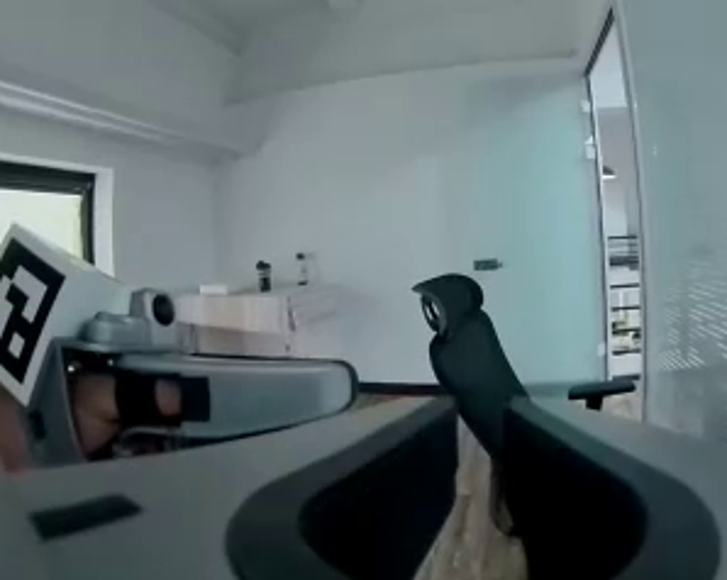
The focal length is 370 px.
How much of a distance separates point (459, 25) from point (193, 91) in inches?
93.60

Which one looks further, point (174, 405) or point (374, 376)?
point (374, 376)

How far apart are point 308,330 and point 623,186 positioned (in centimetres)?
272.6

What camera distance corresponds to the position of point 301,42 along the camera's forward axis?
3.049 metres

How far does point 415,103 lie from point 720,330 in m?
2.570

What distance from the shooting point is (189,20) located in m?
2.829

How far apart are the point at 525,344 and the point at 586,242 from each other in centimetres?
86.9

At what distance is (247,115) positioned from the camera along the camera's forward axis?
3.315 meters

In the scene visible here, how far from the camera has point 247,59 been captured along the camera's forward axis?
330.7 cm

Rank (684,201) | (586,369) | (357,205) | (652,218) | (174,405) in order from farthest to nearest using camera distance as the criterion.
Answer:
1. (357,205)
2. (586,369)
3. (652,218)
4. (684,201)
5. (174,405)

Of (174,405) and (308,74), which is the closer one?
(174,405)

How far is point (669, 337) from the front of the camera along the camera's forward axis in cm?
109.3

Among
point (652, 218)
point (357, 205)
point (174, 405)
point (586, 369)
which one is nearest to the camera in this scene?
point (174, 405)

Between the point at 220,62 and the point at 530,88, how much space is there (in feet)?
9.542

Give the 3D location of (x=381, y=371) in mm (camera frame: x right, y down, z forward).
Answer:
(129, 645, 3001)

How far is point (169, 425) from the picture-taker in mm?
163

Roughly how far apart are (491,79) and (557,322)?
6.284ft

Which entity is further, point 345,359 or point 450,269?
point 345,359

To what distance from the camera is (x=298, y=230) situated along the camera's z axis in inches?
124.59

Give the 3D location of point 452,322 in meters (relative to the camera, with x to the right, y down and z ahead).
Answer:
(0.249, 0.099, 1.055)

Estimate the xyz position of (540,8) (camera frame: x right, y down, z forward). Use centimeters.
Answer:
(125.9, -223.0, 215.2)

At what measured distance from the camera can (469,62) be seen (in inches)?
96.13

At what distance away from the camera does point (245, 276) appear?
3.448 m
